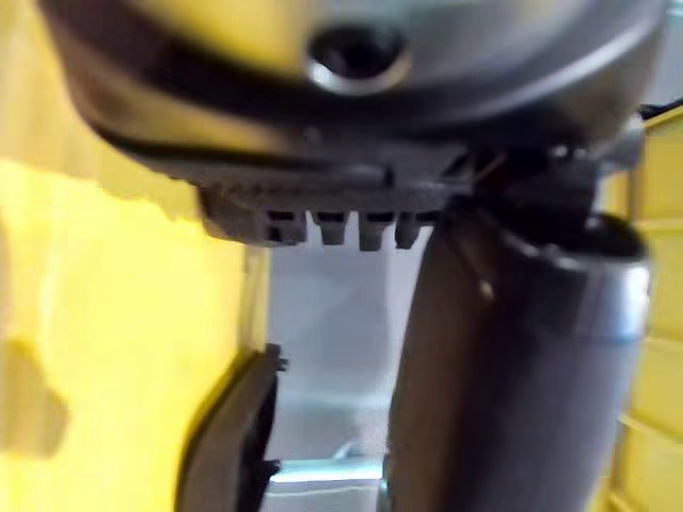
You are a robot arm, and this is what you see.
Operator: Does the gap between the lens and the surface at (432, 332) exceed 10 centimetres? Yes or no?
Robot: no
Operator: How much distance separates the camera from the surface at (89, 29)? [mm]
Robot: Depth: 40 millimetres.
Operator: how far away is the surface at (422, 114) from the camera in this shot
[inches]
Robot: Depth: 2 inches.
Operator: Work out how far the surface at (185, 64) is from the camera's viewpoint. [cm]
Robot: Somewhere near 4 centimetres.
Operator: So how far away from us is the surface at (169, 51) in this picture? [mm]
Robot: Depth: 42 millimetres.
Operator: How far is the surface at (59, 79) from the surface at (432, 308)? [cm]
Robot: About 14 centimetres apart.
